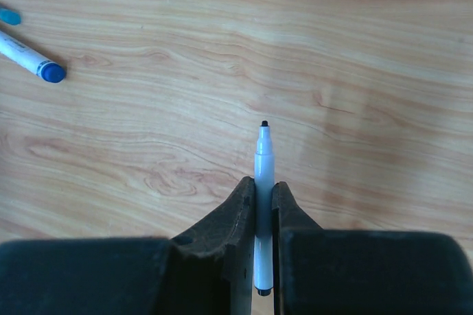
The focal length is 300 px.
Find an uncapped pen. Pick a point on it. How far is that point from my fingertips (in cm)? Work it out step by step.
Where the fingertips would meet: at (265, 184), depth ≈ 14.9 cm
Uncapped pen: at (263, 158), depth ≈ 13.4 cm
Ahead = object depth - fingertip depth = 13.4 - 14.9 = -1.5 cm
Right of the fingertips ≈ 0.0 cm
Down from the fingertips ≈ -1.4 cm
Straight-line distance = √(ahead² + right² + down²) = √((-1.5)² + 0.0² + (-1.4)²) = 2.1 cm
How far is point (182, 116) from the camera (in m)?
0.20
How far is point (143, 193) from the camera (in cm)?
23.0
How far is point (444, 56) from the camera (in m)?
0.15
